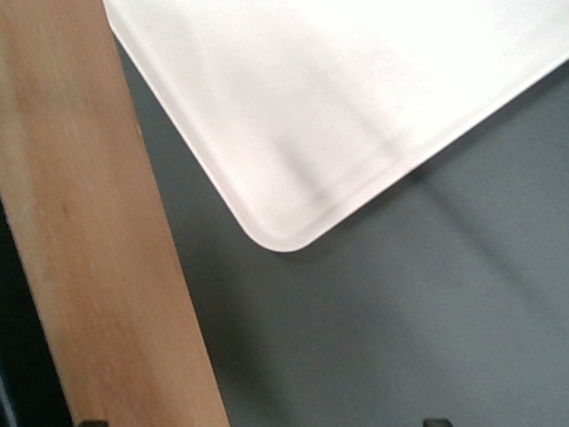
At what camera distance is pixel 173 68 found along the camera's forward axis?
1.262 feet

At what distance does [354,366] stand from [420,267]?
3.40 inches

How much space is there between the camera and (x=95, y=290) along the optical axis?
6.73 inches

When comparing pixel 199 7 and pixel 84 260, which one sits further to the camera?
pixel 199 7

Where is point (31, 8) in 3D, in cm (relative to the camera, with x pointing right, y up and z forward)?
(-8.3, 6.7, 17.8)

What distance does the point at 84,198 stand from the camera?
7.00 inches

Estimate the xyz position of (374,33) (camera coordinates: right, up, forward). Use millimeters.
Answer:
(55, 108, 326)

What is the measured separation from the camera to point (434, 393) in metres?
0.342

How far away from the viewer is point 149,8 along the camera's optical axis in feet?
1.265

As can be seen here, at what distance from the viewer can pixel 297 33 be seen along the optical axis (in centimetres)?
34.6

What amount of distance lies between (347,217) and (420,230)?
0.048m

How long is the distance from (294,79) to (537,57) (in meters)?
0.144

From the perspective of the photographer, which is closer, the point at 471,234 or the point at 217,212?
the point at 471,234

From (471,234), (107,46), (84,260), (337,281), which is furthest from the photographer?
(337,281)

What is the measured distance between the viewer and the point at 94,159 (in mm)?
187

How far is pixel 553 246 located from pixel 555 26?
0.395 ft

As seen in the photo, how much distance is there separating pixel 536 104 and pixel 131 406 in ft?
0.851

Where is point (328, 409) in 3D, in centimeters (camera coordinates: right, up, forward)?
(3.1, -14.2, 37.6)

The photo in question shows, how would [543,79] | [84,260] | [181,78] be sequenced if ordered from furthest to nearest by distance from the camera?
1. [181,78]
2. [543,79]
3. [84,260]

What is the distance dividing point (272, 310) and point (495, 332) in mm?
151

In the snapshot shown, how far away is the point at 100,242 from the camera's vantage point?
0.584 ft

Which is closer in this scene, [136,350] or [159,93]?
[136,350]

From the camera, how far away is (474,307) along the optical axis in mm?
325
